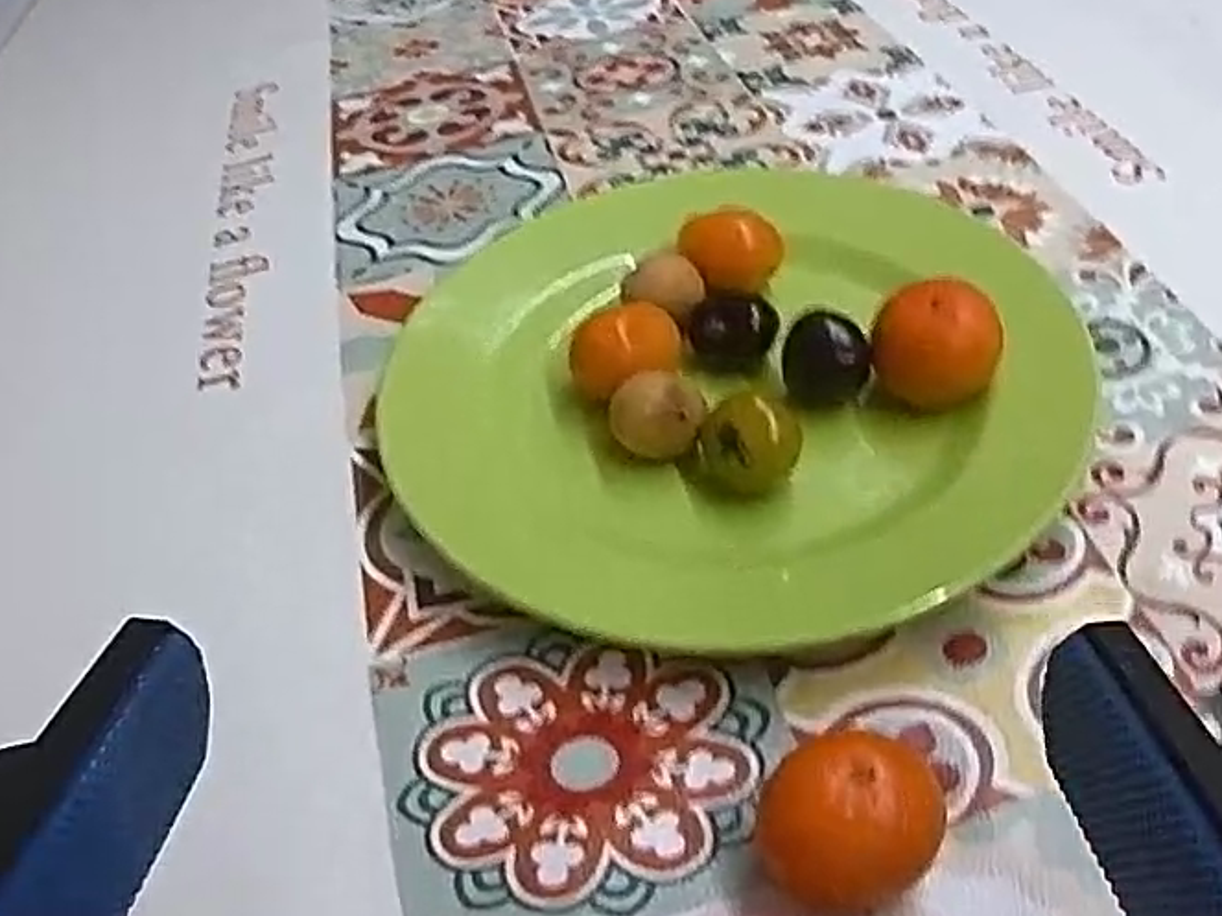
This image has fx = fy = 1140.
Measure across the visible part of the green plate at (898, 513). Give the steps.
Physical size: about 21.3 cm
Opposite edges: (380, 444), (1098, 379)
Size in the image = sqrt((1098 - 380)^2 + (444 - 379)^2) = 721 px
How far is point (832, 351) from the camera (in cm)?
33.0
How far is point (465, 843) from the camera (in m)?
0.24
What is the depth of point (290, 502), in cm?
34.3
